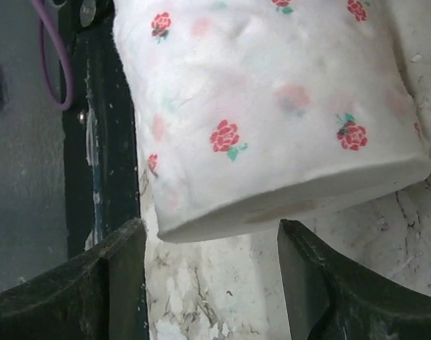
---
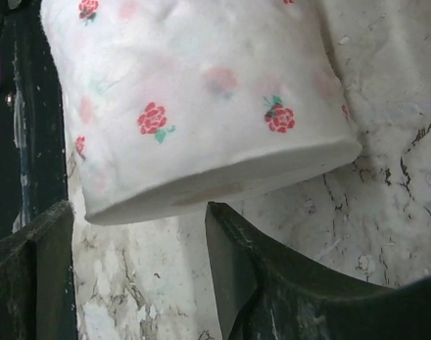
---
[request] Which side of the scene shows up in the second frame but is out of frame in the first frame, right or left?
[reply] Right
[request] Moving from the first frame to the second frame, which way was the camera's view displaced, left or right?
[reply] Right
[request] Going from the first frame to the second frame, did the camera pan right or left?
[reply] Right
